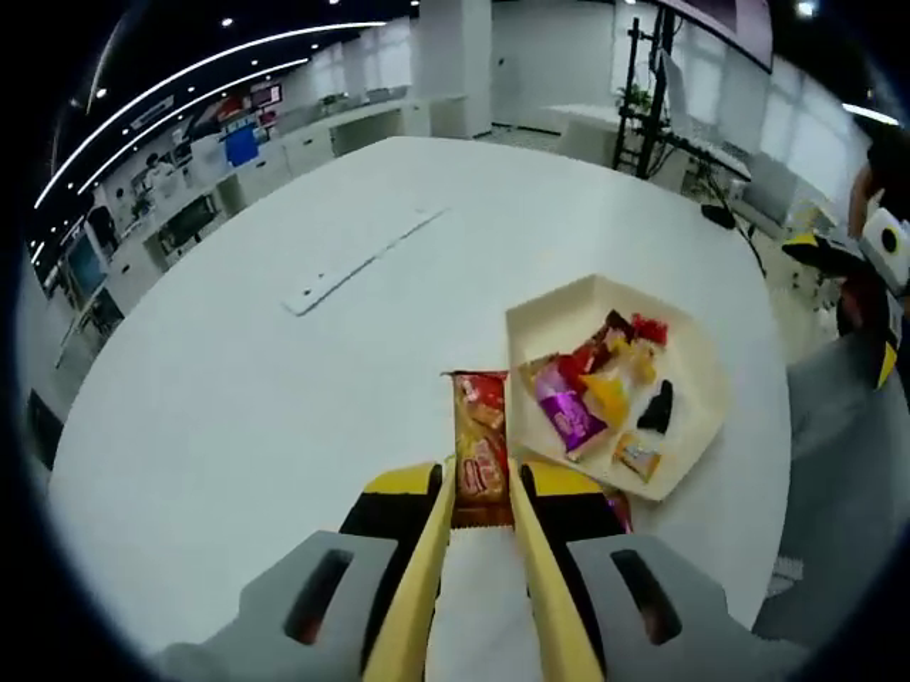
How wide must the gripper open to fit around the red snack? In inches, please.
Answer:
0.9 inches
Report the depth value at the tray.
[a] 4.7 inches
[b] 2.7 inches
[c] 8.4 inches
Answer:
c
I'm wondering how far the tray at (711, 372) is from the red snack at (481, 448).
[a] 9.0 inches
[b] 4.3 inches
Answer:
a
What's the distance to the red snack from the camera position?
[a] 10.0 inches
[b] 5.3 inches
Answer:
b
